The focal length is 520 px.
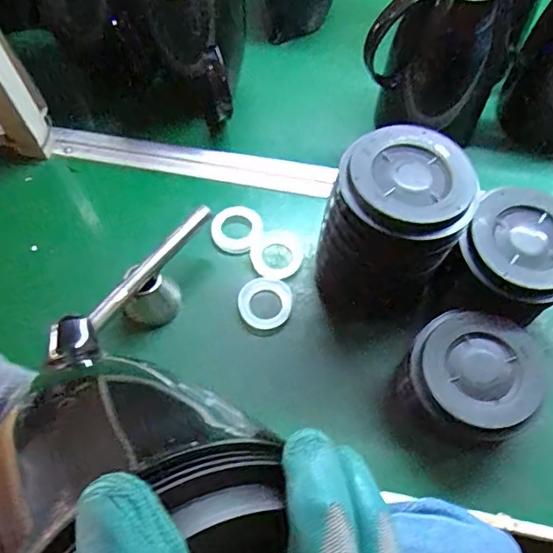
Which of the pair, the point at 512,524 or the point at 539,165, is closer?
the point at 512,524

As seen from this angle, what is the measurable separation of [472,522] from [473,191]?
0.287 meters

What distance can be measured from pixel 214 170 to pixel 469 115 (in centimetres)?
32.3

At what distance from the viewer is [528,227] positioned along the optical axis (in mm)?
496

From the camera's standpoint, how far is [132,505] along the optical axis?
120 mm

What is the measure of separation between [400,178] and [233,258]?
224 mm

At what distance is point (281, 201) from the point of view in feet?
2.134

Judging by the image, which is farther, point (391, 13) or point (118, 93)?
point (118, 93)

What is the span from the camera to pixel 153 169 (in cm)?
67.5

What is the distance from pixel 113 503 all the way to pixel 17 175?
66.1 centimetres

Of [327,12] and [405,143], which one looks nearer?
[405,143]

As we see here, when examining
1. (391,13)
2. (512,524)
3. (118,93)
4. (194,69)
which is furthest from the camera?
(118,93)

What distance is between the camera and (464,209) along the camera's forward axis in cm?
44.0

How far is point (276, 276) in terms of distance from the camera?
1.926ft

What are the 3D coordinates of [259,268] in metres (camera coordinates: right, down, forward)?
(-0.019, -0.009, 0.593)

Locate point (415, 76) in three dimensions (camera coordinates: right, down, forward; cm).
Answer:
(16.0, -23.0, 61.1)

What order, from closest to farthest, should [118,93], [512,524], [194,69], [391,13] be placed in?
1. [512,524]
2. [391,13]
3. [194,69]
4. [118,93]

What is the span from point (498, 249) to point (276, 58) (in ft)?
1.524

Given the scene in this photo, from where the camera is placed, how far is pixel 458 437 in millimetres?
505

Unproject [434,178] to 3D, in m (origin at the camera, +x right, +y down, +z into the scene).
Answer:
(0.138, -0.085, 0.459)

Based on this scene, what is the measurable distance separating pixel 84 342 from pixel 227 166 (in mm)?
420

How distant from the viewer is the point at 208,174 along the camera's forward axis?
67.4 centimetres

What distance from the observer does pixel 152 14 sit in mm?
599
